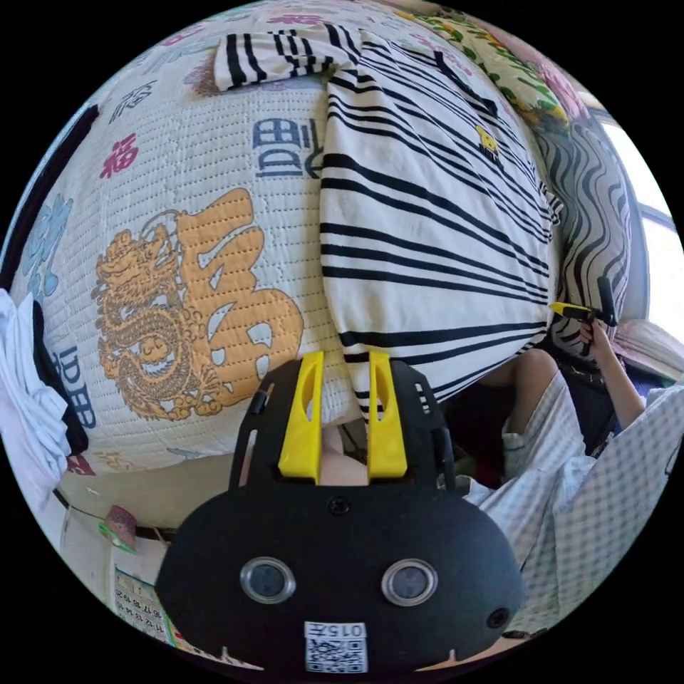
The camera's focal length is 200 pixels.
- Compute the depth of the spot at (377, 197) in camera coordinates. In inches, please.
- 5.3 inches
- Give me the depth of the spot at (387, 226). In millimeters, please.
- 147 millimeters
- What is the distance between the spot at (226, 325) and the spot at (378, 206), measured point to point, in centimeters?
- 15.5 centimeters
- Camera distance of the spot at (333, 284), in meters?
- 0.147 meters
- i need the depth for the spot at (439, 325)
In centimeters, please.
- 20.9 centimeters
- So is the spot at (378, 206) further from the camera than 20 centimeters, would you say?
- Nope
